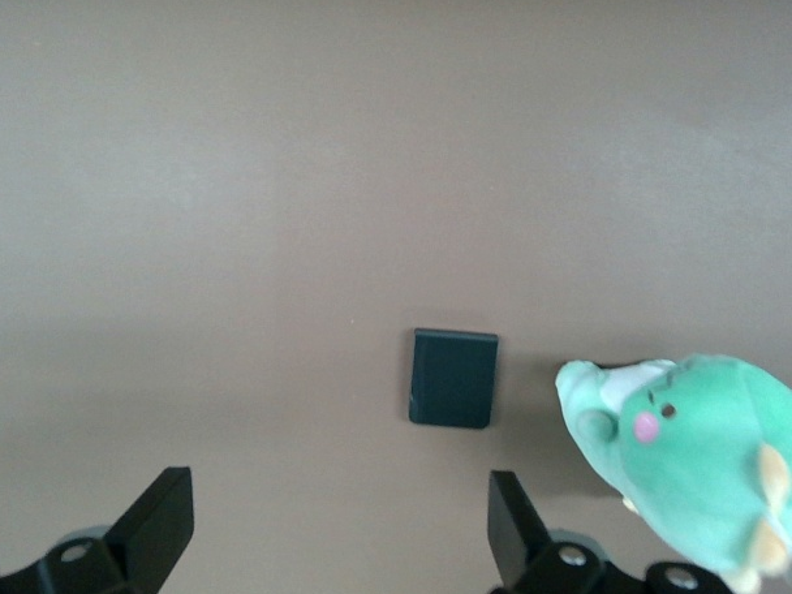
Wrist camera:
### How far is it from the fingertips to the plush toy (inches)? Reply in plain English.
It's 8.4 in.

